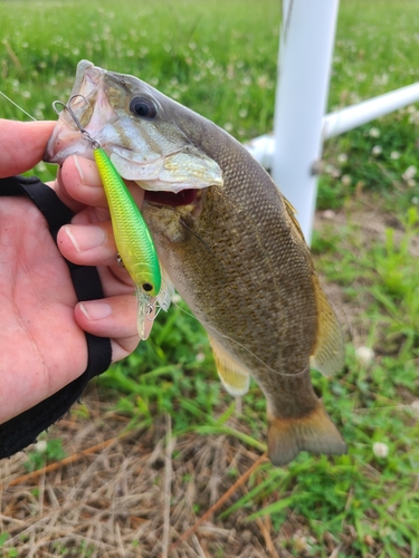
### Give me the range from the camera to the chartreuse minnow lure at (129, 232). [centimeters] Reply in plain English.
The chartreuse minnow lure at (129, 232) sits 19.9 centimetres from the camera.

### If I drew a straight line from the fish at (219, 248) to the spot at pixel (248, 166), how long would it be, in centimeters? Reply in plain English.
As the crow flies, the fish at (219, 248) to the spot at pixel (248, 166) is 3.0 centimetres.

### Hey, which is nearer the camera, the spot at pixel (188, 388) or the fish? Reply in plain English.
Weighing the spot at pixel (188, 388) against the fish for camera distance, the nearer is the fish.

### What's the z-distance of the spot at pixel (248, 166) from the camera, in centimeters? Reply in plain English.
The z-distance from the camera to the spot at pixel (248, 166) is 22.1 centimetres.

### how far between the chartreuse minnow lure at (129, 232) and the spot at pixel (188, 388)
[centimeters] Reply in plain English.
The chartreuse minnow lure at (129, 232) and the spot at pixel (188, 388) sit about 15.7 centimetres from each other.

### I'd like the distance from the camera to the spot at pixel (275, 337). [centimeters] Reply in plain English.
Along the camera's viewing axis, the spot at pixel (275, 337) is 25.4 centimetres out.

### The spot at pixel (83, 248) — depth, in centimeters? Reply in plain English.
As far as I can tell, the spot at pixel (83, 248) is 21.7 centimetres from the camera.

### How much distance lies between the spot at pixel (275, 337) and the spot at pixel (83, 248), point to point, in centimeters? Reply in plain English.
The 3D distance between the spot at pixel (275, 337) and the spot at pixel (83, 248) comes to 8.5 centimetres.

